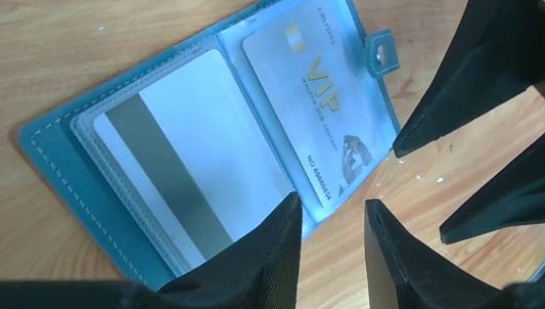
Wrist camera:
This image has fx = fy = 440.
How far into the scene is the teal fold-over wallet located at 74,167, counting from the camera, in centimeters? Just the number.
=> 14.5
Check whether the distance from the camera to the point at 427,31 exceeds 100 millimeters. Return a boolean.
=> True
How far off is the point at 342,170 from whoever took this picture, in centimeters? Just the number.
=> 21.2
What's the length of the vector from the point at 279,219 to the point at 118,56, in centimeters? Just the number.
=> 8.4
